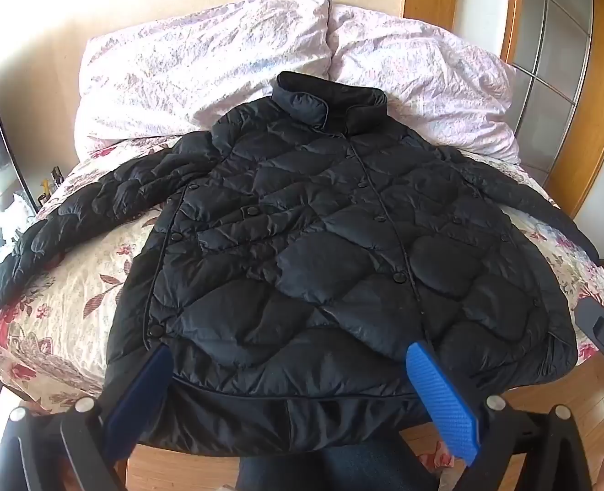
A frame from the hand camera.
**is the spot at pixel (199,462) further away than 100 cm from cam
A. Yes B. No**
B

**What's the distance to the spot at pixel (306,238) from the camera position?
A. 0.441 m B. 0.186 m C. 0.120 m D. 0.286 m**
D

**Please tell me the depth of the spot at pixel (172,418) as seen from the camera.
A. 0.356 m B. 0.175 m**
B

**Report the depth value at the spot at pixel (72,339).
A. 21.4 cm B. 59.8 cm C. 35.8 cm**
A

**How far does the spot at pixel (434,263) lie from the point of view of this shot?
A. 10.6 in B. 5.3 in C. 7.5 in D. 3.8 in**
A

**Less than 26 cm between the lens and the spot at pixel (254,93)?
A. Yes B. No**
B

